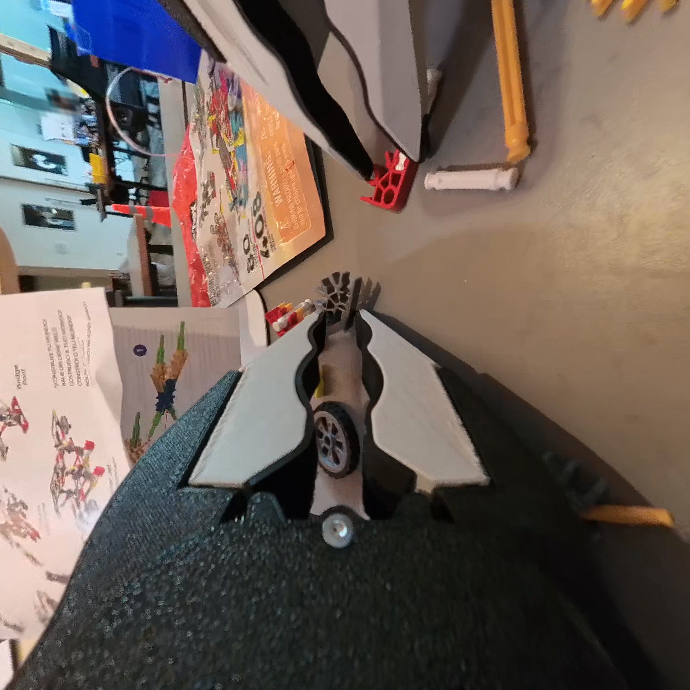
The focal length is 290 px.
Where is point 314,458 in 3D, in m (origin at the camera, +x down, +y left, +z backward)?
(0.029, 0.008, -0.074)

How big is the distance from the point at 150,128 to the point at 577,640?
569.6 centimetres

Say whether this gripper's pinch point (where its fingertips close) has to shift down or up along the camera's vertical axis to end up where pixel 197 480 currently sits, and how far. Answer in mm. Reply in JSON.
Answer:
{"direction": "down", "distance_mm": 45}

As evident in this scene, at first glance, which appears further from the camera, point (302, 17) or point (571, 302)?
point (302, 17)

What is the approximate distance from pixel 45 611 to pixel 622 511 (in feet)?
0.781

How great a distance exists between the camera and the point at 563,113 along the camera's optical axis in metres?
0.083

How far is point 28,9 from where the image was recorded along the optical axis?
4268 millimetres

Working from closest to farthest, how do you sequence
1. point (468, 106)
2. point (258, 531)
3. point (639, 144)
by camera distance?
1. point (258, 531)
2. point (639, 144)
3. point (468, 106)

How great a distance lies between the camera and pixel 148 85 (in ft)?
10.758

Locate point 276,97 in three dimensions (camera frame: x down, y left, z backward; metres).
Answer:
(-0.092, 0.025, -0.108)

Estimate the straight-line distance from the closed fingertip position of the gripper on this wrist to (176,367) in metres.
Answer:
0.109

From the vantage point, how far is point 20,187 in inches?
176.53

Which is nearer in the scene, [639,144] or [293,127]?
[639,144]

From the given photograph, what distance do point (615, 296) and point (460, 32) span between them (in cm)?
10.5

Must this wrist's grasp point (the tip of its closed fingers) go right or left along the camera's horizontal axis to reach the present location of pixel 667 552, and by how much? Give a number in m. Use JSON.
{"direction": "right", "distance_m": 0.084}

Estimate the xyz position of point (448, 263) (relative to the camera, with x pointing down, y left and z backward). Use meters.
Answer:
(-0.032, -0.041, -0.115)

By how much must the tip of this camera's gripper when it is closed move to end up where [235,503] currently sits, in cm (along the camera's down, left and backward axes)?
(4.8, 2.3, 9.2)

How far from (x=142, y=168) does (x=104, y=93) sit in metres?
2.727

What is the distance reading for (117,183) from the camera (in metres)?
3.389

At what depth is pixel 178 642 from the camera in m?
0.040

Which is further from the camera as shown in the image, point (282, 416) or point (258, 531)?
point (282, 416)

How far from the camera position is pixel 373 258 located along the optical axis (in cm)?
14.6

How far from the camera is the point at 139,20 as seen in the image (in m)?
0.256

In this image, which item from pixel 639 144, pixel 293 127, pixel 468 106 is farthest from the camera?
pixel 293 127

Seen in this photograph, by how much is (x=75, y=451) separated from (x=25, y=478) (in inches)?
1.36

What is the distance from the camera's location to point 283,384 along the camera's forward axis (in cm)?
8.9

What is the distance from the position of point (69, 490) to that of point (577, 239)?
0.200 m
